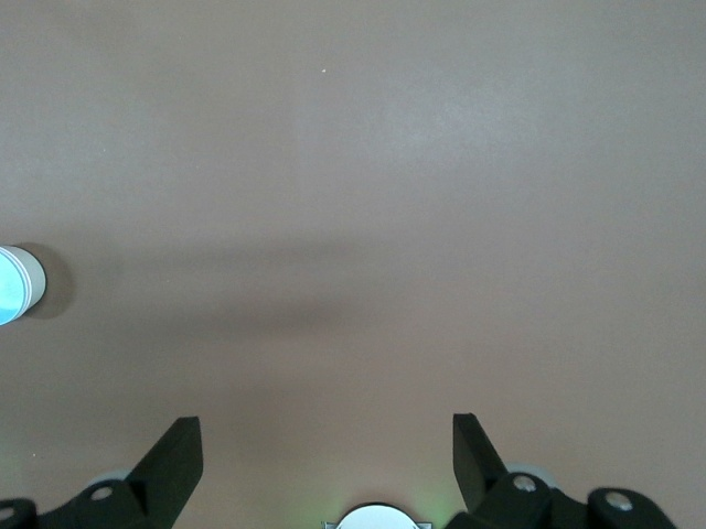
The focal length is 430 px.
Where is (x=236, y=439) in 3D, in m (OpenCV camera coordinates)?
(-0.197, 0.287, 0.704)

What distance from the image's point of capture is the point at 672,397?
0.644m

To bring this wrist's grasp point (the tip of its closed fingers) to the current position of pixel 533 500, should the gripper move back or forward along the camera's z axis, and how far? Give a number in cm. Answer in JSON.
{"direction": "back", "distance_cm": 6.7}

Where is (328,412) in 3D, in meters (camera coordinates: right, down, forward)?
(-0.044, 0.235, 0.683)

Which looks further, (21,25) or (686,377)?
(686,377)

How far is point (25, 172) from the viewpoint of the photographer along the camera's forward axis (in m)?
0.629

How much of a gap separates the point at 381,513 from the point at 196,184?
1.963 feet

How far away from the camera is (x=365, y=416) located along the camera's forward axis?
2.235 ft

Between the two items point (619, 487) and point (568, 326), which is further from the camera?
point (619, 487)

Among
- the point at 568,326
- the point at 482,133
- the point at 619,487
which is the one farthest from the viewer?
the point at 619,487

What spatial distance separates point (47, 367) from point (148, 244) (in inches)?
11.20

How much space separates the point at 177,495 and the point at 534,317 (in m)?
0.595

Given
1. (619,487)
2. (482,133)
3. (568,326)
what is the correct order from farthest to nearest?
1. (619,487)
2. (568,326)
3. (482,133)

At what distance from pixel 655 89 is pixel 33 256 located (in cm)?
91.6

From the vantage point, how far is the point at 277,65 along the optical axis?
57.8 centimetres

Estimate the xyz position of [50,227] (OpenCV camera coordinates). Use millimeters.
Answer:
(-466, -59, 645)

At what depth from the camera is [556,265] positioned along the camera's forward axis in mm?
613

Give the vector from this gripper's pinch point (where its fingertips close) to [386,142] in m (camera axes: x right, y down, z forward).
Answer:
(0.053, -0.231, 0.426)

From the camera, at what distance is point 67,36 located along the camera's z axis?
1.923 feet

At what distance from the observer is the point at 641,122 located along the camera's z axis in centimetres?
56.6

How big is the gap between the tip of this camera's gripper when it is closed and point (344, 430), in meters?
0.564

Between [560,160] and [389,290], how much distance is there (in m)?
0.298

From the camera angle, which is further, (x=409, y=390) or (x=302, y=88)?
(x=409, y=390)

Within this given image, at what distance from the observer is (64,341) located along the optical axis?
68.5 cm

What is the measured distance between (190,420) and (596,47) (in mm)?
644

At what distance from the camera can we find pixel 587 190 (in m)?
0.589

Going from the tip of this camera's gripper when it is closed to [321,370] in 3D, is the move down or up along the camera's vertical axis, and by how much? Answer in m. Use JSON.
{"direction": "down", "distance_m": 0.104}
